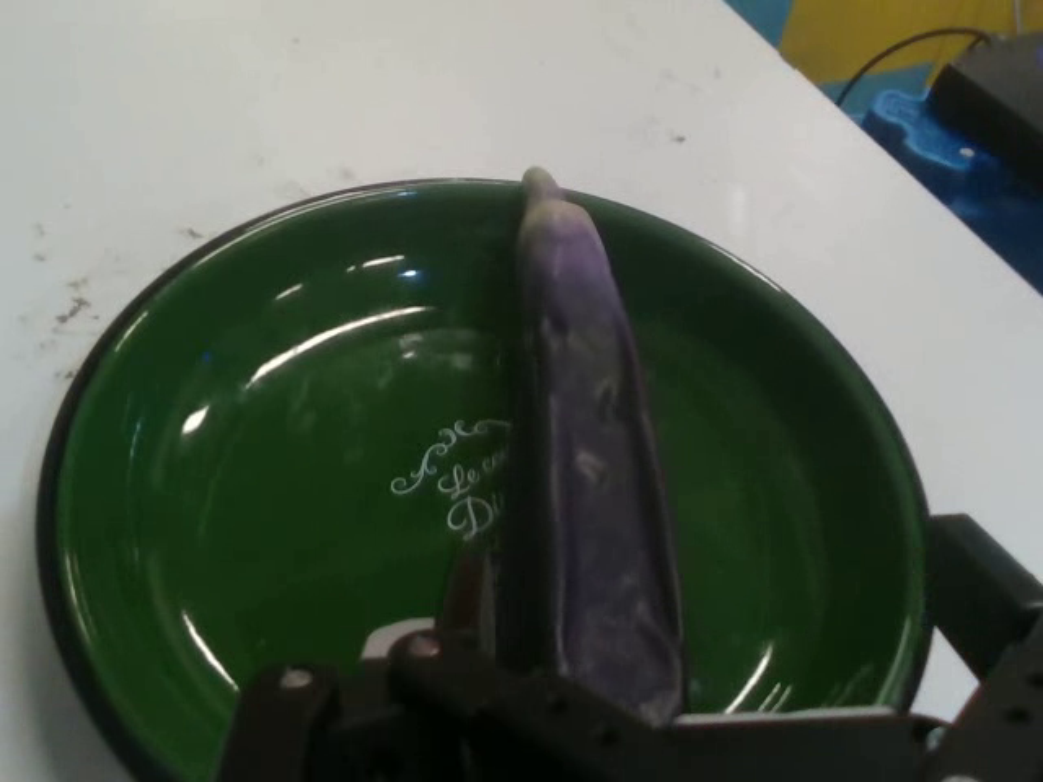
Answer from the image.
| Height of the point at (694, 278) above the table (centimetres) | 2.6 |
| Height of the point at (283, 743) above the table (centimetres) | 12.3 |
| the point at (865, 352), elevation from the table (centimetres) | 0.0 |
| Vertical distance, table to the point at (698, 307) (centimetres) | 2.1 |
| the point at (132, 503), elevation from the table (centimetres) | 1.7 |
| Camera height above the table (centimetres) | 23.3 |
